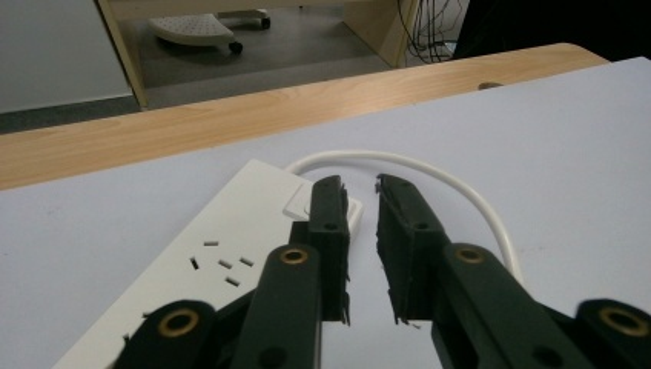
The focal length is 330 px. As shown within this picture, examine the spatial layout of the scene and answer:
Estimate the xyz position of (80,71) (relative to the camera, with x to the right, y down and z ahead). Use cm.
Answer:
(-82.4, -38.1, 111.0)

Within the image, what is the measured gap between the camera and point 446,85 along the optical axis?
415 mm

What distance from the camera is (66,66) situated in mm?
1084

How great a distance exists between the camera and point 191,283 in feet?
0.549

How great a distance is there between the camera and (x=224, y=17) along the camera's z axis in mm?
1872

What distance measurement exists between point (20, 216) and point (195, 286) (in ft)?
0.468

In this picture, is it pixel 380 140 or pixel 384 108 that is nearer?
pixel 380 140

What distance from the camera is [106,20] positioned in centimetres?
105.6

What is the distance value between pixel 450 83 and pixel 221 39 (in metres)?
1.438

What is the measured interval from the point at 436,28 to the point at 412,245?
1827 millimetres

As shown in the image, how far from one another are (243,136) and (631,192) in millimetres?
341

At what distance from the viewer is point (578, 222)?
250mm

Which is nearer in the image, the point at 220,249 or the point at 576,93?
the point at 220,249

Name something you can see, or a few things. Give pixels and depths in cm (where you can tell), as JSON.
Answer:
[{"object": "white power strip", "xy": [232, 231], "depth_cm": 19.1}, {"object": "raised white switch", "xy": [303, 205]}]

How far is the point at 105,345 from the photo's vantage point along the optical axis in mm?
145

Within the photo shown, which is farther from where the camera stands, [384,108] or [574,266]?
[384,108]

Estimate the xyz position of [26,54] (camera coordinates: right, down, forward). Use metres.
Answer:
(-0.920, -0.400, 1.019)

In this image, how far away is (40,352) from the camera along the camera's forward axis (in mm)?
163
